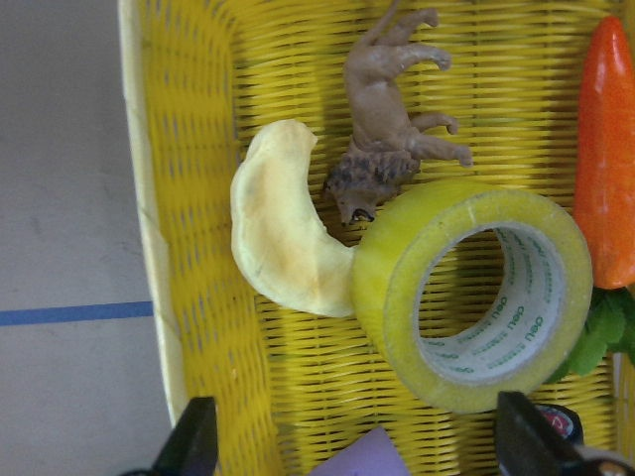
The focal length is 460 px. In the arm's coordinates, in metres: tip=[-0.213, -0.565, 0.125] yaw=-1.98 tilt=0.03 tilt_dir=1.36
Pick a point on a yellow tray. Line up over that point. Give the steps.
Yellow tray: pixel (214, 68)
Where the gripper would land: (346, 312)
Error right in the picture ≈ -0.070 m
Error up in the picture ≈ 0.142 m
Picture right, in the arm's axes = (cos(yaw), sin(yaw)) = (cos(-1.98), sin(-1.98)) = (-0.398, -0.917)
Picture up, in the arm's axes = (-sin(yaw), cos(yaw)) = (0.917, -0.398)
Move = error right * picture right + error up * picture up = -0.070 * (-0.398, -0.917) + 0.142 * (0.917, -0.398) = (0.158, 0.008) m
New position = tip + move = (-0.213, -0.565) + (0.158, 0.008) = (-0.055, -0.557) m
Distance to move = sqrt(0.158^2 + 0.008^2) = 0.158 m
Lined up to begin with (within 0.02 m)? 0.158 >= 0.02, so no
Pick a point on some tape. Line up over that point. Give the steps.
Tape: pixel (523, 337)
Where the gripper would land: (346, 312)
Error right in the picture ≈ 0.093 m
Error up in the picture ≈ -0.006 m
Picture right, in the arm's axes = (cos(yaw), sin(yaw)) = (cos(-1.98), sin(-1.98)) = (-0.398, -0.917)
Picture up, in the arm's axes = (-sin(yaw), cos(yaw)) = (0.917, -0.398)
Move = error right * picture right + error up * picture up = 0.093 * (-0.398, -0.917) + (-0.006) * (0.917, -0.398) = (-0.043, -0.083) m
New position = tip + move = (-0.213, -0.565) + (-0.043, -0.083) = (-0.256, -0.648) m
Distance to move = sqrt((-0.043)^2 + (-0.083)^2) = 0.093 m
Lined up to begin with (within 0.02 m)? 0.093 >= 0.02, so no
